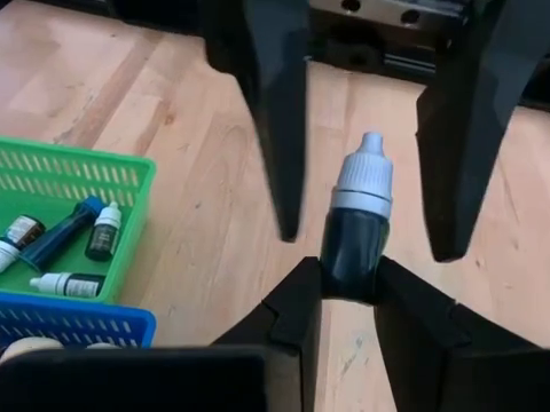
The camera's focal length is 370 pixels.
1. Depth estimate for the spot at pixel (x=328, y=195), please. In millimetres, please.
348 mm.
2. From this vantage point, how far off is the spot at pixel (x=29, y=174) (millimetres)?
300 mm.
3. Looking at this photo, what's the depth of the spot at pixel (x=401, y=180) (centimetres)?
36.8 cm.
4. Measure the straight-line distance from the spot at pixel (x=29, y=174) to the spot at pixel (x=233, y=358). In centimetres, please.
32.4 cm.
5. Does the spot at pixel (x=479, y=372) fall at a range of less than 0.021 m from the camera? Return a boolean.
False
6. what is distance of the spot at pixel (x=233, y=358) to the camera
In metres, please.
0.035 m.
